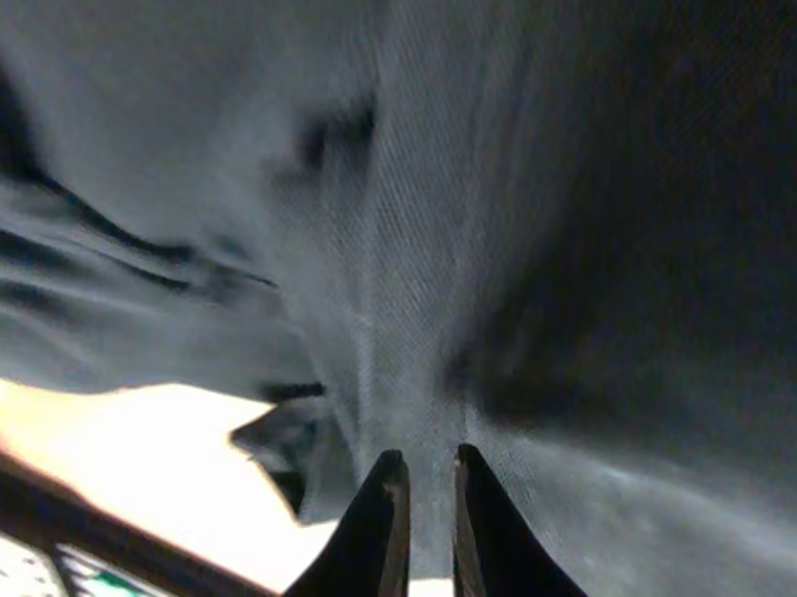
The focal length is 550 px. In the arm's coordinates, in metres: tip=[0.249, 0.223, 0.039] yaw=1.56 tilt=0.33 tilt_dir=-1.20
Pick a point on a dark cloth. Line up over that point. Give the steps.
Dark cloth: pixel (584, 207)
Where the gripper would land: (468, 383)
Gap right in the image: about 0.019 m
Gap up in the image: about 0.042 m
Image right, in the arm's axes = (cos(yaw), sin(yaw)) = (cos(1.56), sin(1.56)) = (0.011, 1.000)
Image up, in the arm's axes = (-sin(yaw), cos(yaw)) = (-1.000, 0.011)
Move = gap right * image right + gap up * image up = 0.019 * (0.011, 1.000) + 0.042 * (-1.000, 0.011) = (-0.042, 0.019) m
Goal = tip + move = (0.249, 0.223) + (-0.042, 0.019) = (0.207, 0.242) m
Distance to move = sqrt((-0.042)^2 + 0.019^2) = 0.046 m
Lined up before moving (within 0.02 m)? 0.046 >= 0.02, so no
